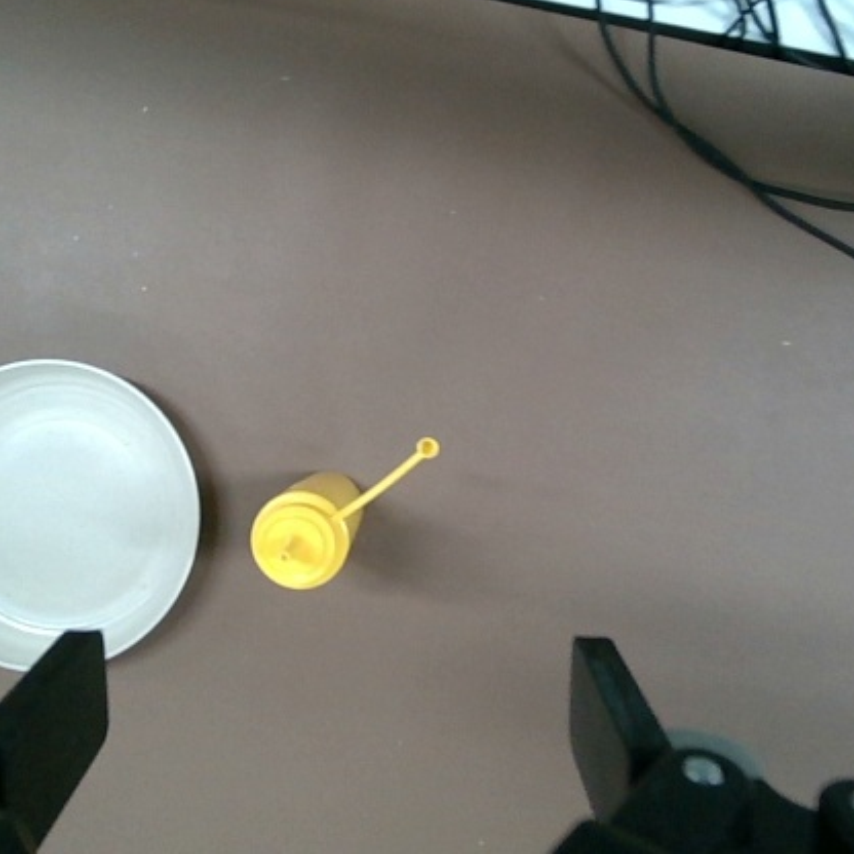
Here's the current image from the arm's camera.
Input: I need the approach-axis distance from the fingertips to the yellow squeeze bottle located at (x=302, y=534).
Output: 8.4 in
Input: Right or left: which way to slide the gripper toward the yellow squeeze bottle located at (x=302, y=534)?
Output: Left
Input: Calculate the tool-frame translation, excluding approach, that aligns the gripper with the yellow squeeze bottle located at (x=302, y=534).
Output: Left by 1.3 in / down by 1.8 in
